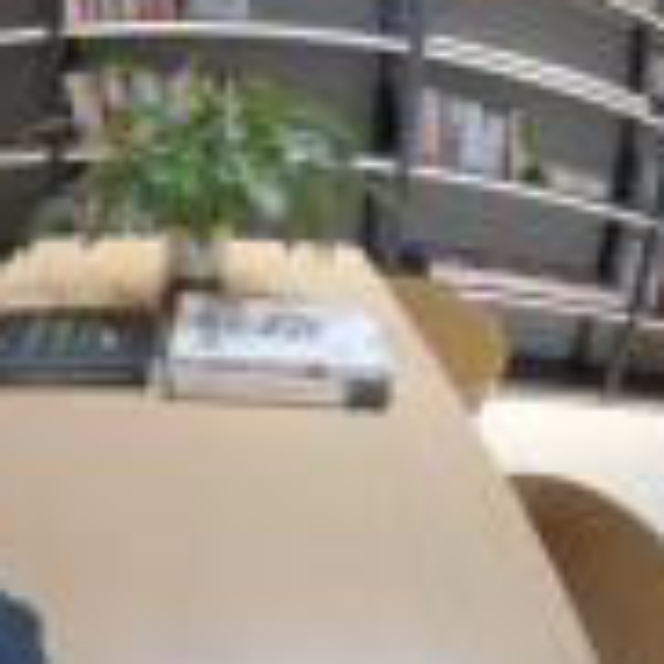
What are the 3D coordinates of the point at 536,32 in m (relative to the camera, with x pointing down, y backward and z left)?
(-1.220, -2.236, -0.864)

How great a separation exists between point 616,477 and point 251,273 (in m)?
1.66

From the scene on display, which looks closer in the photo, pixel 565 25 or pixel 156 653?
pixel 156 653

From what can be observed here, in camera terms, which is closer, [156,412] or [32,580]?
[32,580]

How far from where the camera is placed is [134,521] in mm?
526

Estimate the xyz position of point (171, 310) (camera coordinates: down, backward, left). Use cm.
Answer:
(-3.7, -95.1, 24.0)

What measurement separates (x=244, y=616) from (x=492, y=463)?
0.36 m

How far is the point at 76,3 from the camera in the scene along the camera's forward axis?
1760 millimetres

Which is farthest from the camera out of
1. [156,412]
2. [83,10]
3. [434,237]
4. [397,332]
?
[434,237]

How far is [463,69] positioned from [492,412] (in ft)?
4.30

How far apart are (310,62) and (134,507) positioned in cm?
200.0

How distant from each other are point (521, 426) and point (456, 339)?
50.62 inches

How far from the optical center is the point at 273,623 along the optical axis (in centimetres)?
45.0

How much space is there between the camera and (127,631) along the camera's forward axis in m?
0.42

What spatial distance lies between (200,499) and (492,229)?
2259mm

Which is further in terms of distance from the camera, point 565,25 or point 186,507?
point 565,25

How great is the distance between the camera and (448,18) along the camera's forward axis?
2.17 metres

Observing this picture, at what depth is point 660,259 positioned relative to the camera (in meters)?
2.59

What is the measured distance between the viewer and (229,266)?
117.6 centimetres

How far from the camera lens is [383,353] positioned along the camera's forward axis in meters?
0.79

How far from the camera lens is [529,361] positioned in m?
2.79

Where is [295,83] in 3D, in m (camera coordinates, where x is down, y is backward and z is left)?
(-0.909, -2.202, 0.089)

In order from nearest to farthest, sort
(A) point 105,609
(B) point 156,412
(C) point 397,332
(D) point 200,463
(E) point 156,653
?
(E) point 156,653 → (A) point 105,609 → (D) point 200,463 → (B) point 156,412 → (C) point 397,332
